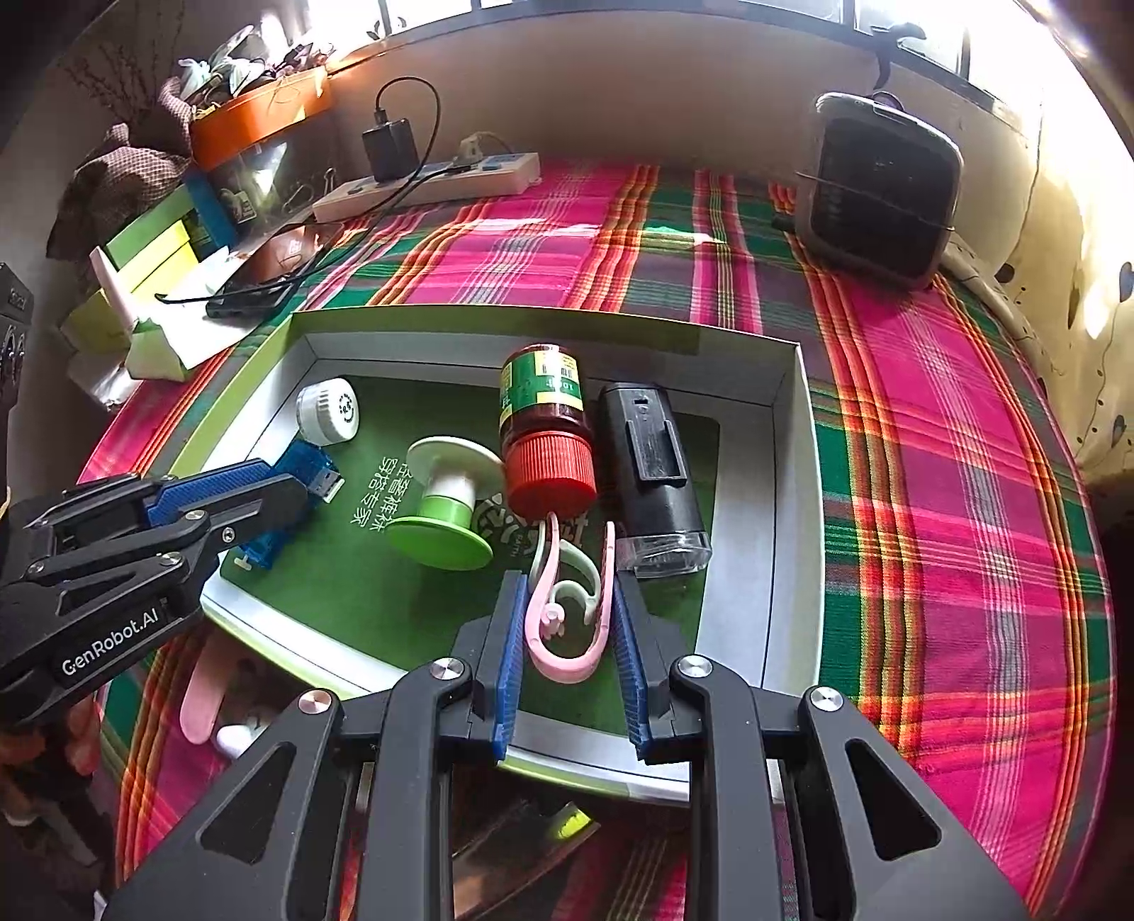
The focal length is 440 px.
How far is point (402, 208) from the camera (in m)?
0.352
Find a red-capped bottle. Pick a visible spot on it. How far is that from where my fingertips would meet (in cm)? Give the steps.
Where the fingertips would meet: pixel (567, 595), depth ≈ 12.9 cm
Red-capped bottle: pixel (545, 433), depth ≈ 12.8 cm
Forward = object depth - fingertip depth = 12.8 - 12.9 = -0.1 cm
Right of the fingertips ≈ -0.7 cm
Down from the fingertips ≈ -4.9 cm
Distance = √(forward² + right² + down²) = √((-0.1)² + (-0.7)² + (-4.9)²) = 5.0 cm
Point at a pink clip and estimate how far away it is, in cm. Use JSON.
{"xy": [545, 615], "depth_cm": 10.7}
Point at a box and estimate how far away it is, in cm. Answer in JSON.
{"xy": [738, 385], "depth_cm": 15.8}
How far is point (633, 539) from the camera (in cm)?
11.8
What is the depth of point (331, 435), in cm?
15.9
